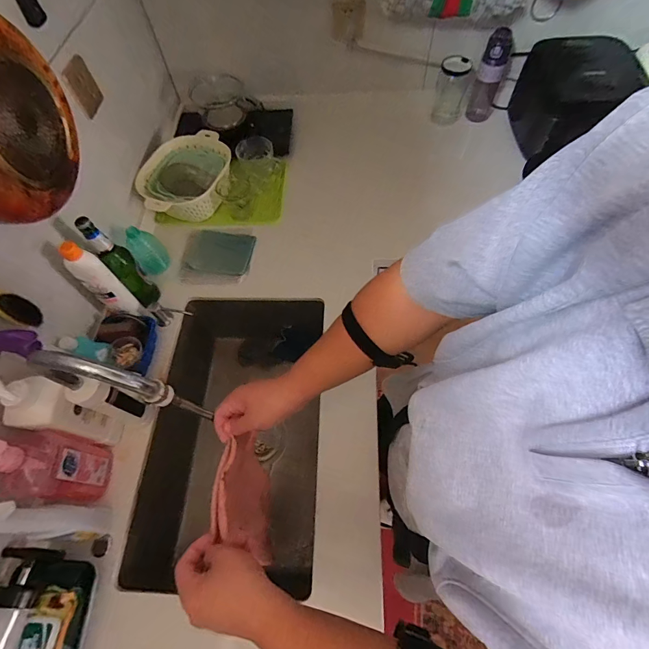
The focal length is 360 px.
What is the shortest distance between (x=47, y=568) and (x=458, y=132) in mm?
1559

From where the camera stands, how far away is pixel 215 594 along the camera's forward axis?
1.291 ft

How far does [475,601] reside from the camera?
0.286m

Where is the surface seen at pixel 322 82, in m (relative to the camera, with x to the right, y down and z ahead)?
(-0.008, -0.801, 1.196)

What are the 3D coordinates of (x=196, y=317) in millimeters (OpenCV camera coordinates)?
(-376, -20, 1061)

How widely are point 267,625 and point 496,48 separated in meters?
1.397

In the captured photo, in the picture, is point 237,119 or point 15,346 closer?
point 15,346

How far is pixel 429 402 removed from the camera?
38.0 centimetres

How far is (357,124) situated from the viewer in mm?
1302

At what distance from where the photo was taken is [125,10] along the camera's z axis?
91.1cm

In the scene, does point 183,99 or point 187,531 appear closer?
point 187,531

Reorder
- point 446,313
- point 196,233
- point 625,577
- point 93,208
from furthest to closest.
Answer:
point 93,208 > point 196,233 > point 446,313 > point 625,577

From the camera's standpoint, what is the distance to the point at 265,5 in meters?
1.051

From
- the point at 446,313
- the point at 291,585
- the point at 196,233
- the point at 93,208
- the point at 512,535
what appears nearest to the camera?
the point at 512,535

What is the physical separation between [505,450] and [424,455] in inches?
3.11

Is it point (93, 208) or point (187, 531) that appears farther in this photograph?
point (93, 208)

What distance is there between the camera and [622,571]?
0.653 ft

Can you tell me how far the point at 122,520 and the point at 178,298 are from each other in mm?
482

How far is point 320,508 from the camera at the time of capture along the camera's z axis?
91.0cm

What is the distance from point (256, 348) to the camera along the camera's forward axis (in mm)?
1048

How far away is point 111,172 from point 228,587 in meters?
1.167

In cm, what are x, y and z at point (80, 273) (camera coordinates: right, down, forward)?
(-47.4, -9.9, 70.5)

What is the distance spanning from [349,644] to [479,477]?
0.739 ft
